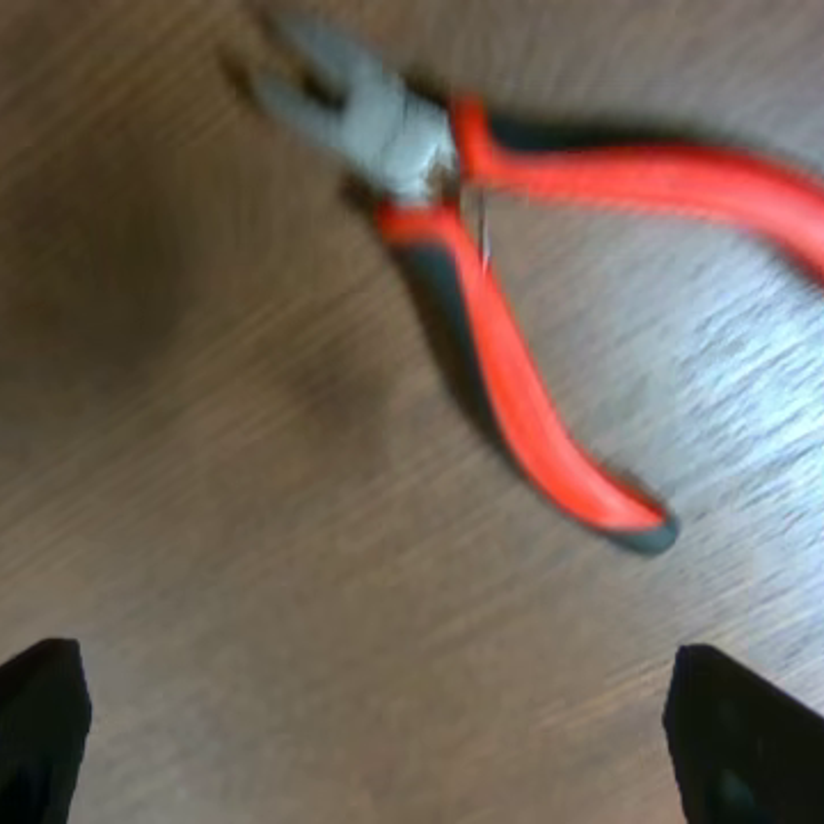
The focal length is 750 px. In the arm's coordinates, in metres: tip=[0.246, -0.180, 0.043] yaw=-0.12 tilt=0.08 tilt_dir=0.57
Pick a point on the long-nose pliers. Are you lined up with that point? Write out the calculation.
Long-nose pliers: at (420, 147)
Spot straight below the gripper: (360, 487)
Gap right in the image: about 0.010 m
Gap up in the image: about 0.063 m
Image right, in the arm's axes = (cos(yaw), sin(yaw)) = (cos(-0.12), sin(-0.12)) = (0.993, -0.120)
Image up, in the arm's axes = (-sin(yaw), cos(yaw)) = (0.120, 0.993)
Move = gap right * image right + gap up * image up = 0.010 * (0.993, -0.120) + 0.063 * (0.120, 0.993) = (0.017, 0.061) m
Target = tip + move = (0.246, -0.180) + (0.017, 0.061) = (0.263, -0.119) m
Distance to move = sqrt(0.017^2 + 0.061^2) = 0.063 m
Lined up (within 0.02 m)? 0.063 >= 0.02, so no
